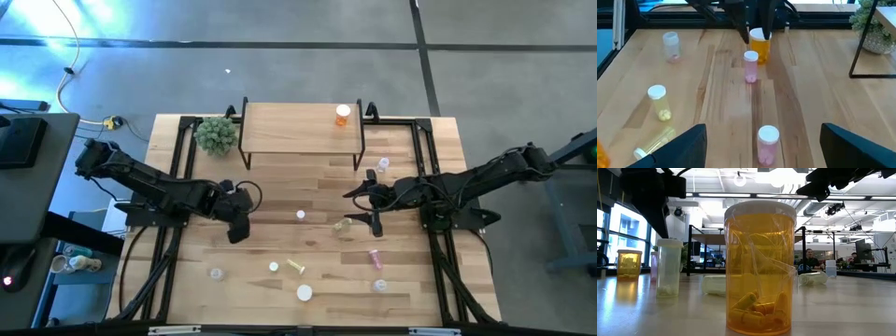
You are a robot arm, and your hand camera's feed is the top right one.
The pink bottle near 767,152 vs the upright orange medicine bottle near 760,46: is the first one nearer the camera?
yes
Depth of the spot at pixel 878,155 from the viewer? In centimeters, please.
~7.1 cm
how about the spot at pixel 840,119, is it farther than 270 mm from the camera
yes
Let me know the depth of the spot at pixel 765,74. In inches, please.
~19.6 in
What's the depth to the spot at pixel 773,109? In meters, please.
~0.417 m
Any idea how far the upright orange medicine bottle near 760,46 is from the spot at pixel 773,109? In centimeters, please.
~14.8 cm
